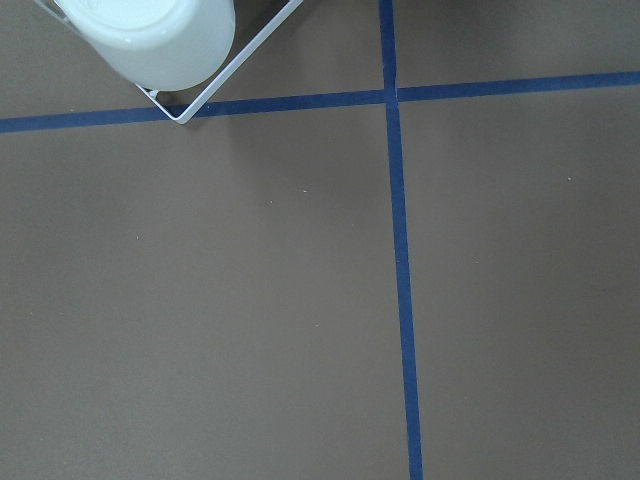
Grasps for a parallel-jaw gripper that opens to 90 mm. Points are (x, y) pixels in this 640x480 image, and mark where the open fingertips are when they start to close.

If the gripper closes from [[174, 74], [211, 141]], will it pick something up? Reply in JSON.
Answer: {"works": true}

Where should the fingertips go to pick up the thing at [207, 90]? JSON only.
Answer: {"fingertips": [[198, 69], [221, 109]]}

